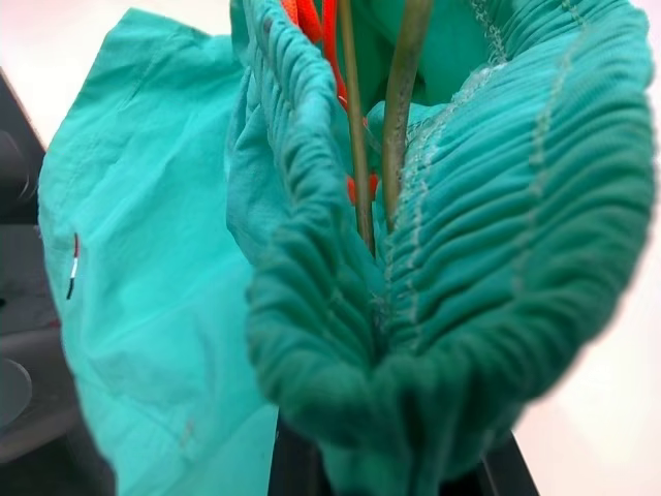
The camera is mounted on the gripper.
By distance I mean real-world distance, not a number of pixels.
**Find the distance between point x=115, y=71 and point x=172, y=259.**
11 cm

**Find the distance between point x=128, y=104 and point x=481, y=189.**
22 cm

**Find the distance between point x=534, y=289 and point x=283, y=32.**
7 cm

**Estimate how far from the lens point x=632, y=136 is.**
6 cm

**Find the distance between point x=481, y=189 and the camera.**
7 cm

